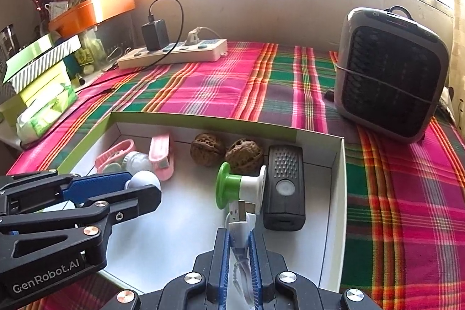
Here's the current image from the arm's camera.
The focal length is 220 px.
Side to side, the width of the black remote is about 2.7 cm.
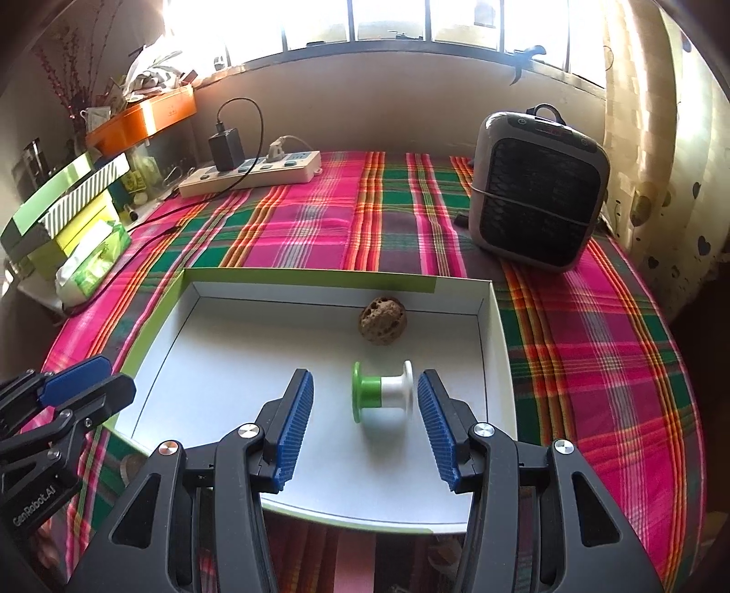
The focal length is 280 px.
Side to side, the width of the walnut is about 3.0 cm.
